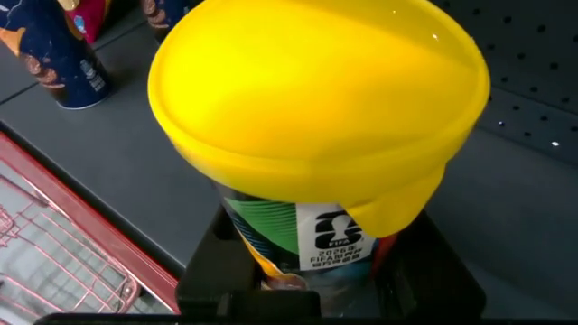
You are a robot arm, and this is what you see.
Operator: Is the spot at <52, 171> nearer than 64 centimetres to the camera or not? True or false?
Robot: True.
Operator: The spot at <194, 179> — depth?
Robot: 28.9 centimetres.
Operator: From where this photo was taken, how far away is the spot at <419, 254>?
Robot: 7.9 centimetres.
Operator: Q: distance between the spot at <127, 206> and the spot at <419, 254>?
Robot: 26.6 centimetres.
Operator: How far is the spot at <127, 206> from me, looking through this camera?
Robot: 27.2 centimetres.
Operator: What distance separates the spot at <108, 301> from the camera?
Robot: 104.2 centimetres.
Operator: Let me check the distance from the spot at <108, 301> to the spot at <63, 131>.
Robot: 96.7 centimetres.
